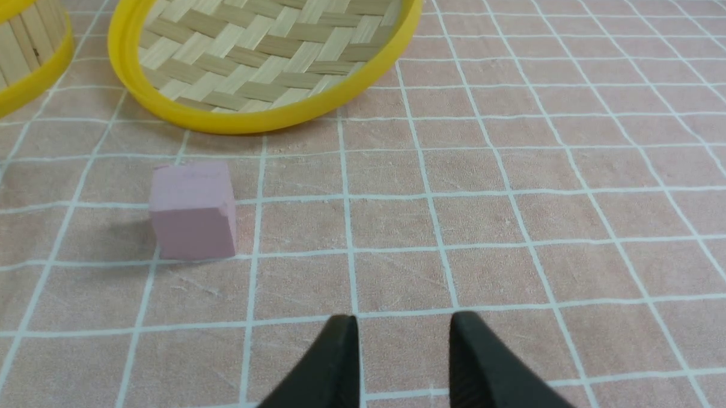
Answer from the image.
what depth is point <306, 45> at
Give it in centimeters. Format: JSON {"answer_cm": 38}
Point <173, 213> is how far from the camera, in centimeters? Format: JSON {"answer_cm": 25}
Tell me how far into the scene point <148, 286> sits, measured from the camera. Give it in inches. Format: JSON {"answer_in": 10}
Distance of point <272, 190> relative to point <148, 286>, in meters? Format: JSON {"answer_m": 0.08}
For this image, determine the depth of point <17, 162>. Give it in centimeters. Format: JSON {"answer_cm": 32}
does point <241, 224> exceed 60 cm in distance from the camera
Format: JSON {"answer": false}
